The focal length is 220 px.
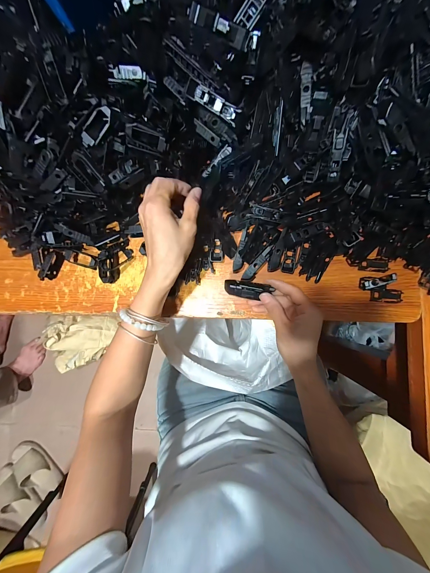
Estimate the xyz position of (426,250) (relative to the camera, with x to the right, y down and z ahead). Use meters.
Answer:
(0.285, -0.047, 0.289)

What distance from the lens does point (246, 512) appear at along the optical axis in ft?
0.618

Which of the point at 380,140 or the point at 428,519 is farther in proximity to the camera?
the point at 428,519

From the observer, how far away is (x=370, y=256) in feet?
1.052

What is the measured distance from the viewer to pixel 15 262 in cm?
37.6

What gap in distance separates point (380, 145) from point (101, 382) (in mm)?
452

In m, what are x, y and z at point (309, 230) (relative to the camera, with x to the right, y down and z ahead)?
(0.134, -0.077, 0.309)

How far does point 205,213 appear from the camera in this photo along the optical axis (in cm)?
34.4

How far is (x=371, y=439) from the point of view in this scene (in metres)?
0.604

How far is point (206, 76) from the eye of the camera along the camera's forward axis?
0.885 ft

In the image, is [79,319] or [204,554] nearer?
[204,554]

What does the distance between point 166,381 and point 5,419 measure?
939mm

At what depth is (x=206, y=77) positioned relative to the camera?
0.887 ft

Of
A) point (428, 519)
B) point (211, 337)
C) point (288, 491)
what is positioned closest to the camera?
point (288, 491)

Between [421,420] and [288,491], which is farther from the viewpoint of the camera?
[421,420]

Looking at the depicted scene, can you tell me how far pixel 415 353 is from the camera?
1.023 ft

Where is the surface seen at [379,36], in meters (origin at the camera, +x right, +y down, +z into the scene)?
(0.172, -0.258, 0.235)

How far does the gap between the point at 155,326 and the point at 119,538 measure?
19.4 cm

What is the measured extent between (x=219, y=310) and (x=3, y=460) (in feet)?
4.019

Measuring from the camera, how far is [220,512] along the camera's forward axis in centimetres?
18.6

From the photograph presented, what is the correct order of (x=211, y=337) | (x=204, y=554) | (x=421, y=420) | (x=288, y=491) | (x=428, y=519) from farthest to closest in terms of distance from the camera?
1. (x=428, y=519)
2. (x=211, y=337)
3. (x=421, y=420)
4. (x=288, y=491)
5. (x=204, y=554)

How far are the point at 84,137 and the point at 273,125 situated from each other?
0.233 meters

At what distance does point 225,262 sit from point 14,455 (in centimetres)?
120.5
